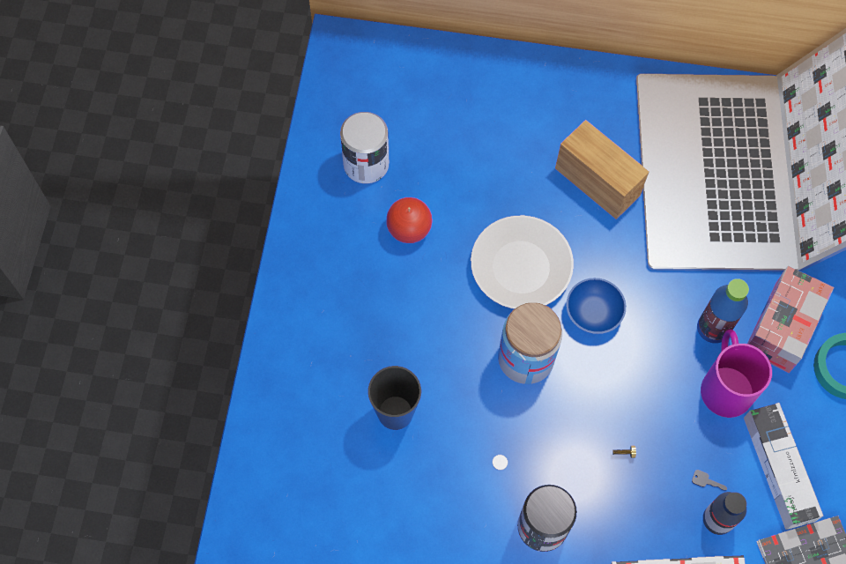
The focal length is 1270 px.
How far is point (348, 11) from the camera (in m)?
2.183
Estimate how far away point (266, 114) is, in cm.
286.9
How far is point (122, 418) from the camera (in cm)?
259.2
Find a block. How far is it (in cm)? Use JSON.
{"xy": [601, 169], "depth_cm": 197.4}
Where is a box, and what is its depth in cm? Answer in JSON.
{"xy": [782, 466], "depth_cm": 183.8}
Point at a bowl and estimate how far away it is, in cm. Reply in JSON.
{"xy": [596, 306], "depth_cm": 197.2}
